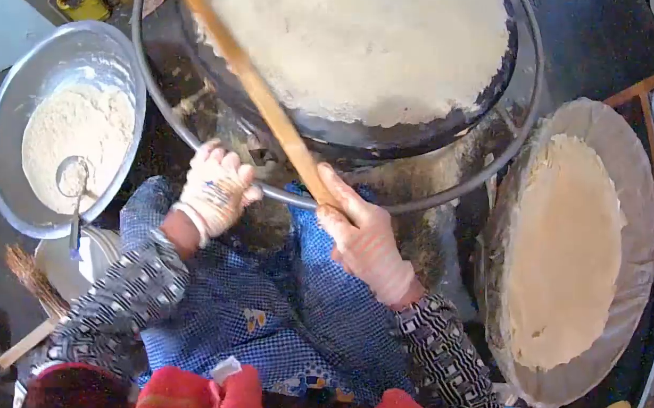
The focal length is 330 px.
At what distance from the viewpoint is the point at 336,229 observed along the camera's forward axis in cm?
36.4

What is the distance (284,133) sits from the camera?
1.281 feet

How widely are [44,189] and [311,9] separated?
78.4 centimetres

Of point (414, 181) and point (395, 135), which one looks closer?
point (395, 135)

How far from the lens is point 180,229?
39.8 centimetres

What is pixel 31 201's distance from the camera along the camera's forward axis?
1.962 feet

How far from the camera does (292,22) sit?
17.29 inches

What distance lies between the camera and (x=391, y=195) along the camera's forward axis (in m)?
1.00

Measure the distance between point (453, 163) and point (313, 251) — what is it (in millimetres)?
672

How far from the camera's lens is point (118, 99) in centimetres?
68.5

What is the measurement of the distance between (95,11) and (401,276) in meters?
1.33

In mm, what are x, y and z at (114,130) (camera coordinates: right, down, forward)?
(-520, -179, 670)

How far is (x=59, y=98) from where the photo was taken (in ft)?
2.10

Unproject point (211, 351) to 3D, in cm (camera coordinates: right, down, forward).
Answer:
(-15.3, 21.3, 40.9)

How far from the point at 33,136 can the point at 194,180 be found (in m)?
0.66

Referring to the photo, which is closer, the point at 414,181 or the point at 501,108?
the point at 501,108

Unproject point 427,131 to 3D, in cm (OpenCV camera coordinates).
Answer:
(15.2, -10.3, 46.1)

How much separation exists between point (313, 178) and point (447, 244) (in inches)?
27.41

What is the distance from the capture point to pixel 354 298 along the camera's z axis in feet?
1.55

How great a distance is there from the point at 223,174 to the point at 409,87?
296mm
